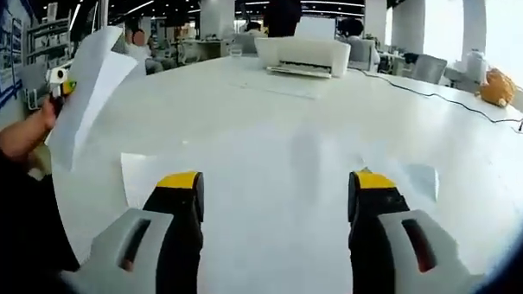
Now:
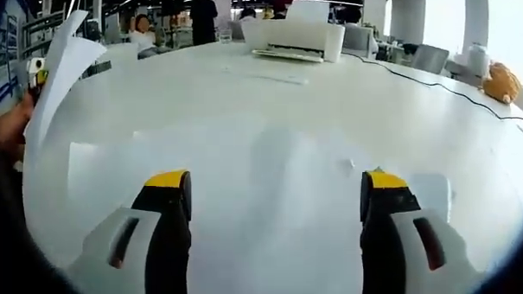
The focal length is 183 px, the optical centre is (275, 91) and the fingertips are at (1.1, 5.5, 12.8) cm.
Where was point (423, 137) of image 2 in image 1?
[418, 144]
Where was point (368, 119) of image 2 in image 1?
[371, 130]
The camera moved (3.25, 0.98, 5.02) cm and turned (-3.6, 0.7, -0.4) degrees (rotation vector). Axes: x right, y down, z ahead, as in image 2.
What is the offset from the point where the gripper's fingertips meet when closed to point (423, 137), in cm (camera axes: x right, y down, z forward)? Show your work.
In image 1: (418, 144)
Lens distortion: too large to triangulate
Estimated depth ≈ 20.9 cm
Right of the camera ≈ 23.1 cm
Down from the camera ≈ 7.2 cm
From the fingertips = (right, down, depth) - fingertips = (23.1, 7.2, 20.9) - (1.1, 5.5, 12.8) = (22.0, 1.7, 8.1) cm
If I closed now, would that point be between the fingertips? no
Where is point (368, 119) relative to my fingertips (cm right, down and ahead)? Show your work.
In image 1: (371, 130)
Lens distortion: too large to triangulate
Estimated depth ≈ 26.8 cm
Right of the camera ≈ 15.2 cm
Down from the camera ≈ 4.5 cm
From the fingertips = (right, down, depth) - fingertips = (15.2, 4.5, 26.8) - (1.1, 5.5, 12.8) = (14.1, -1.0, 14.0) cm
If I closed now, would that point be between the fingertips? no
